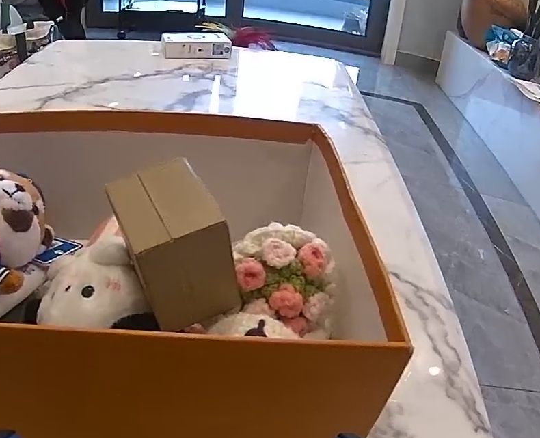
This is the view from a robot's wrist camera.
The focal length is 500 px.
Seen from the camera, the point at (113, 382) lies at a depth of 7.1 inches.
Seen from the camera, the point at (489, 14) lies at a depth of 79.4 inches.
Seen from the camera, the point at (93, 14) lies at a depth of 101.3 inches.
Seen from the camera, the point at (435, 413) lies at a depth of 12.1 inches.
